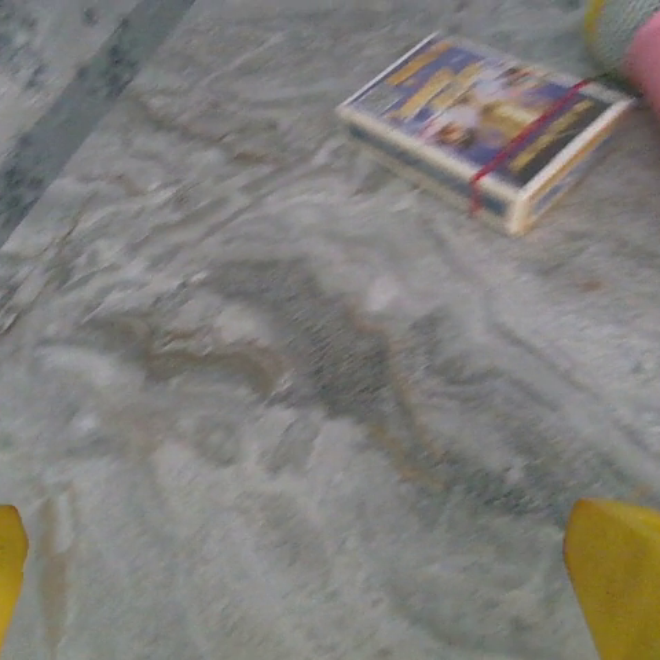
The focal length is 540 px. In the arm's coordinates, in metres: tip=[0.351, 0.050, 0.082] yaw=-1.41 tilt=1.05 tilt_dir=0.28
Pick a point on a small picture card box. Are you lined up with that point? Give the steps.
Small picture card box: pixel (483, 124)
Where the gripper would land if lowered vertically: (339, 592)
Error right in the picture ≈ 0.064 m
Error up in the picture ≈ 0.151 m
Picture right, in the arm's axes = (cos(yaw), sin(yaw)) = (cos(-1.41), sin(-1.41)) = (0.160, -0.987)
Picture up, in the arm's axes = (-sin(yaw), cos(yaw)) = (0.987, 0.160)
Move = error right × picture right + error up × picture up = 0.064 × (0.160, -0.987) + 0.151 × (0.987, 0.160) = (0.159, -0.039) m
Goal = tip + move = (0.351, 0.050) + (0.159, -0.039) = (0.510, 0.011) m
Distance to move = √(0.159² + (-0.039)²) = 0.164 m
Lined up (within 0.02 m)? 0.164 ≥ 0.02, so no
